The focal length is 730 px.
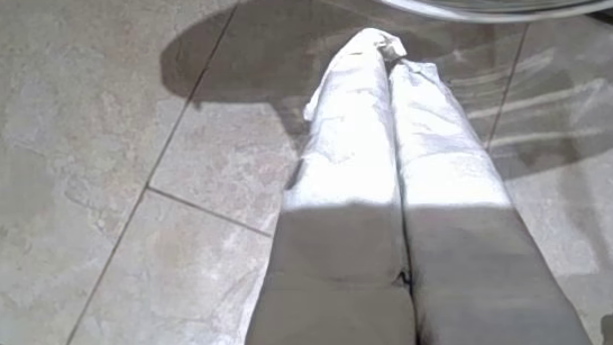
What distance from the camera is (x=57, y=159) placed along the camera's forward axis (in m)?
0.82

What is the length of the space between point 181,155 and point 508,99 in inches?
14.91

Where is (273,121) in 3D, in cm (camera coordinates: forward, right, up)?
(83.3, -3.7, 5.9)

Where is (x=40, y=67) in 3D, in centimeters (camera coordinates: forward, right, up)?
(85.7, -31.1, 12.4)

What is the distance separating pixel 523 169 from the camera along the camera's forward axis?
812 millimetres

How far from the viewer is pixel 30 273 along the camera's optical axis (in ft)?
2.56

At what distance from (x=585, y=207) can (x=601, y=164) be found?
5.5 cm

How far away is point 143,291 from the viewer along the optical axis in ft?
2.54

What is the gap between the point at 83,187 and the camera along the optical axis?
81.1 cm

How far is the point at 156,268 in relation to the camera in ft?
2.56

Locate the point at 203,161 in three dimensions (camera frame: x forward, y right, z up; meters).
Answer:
(0.819, -0.114, 0.014)

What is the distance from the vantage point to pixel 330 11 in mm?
876

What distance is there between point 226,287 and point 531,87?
0.41 metres

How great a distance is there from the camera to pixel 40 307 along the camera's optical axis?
77.1 centimetres

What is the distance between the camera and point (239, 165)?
2.680 feet

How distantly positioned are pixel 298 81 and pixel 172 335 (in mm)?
311
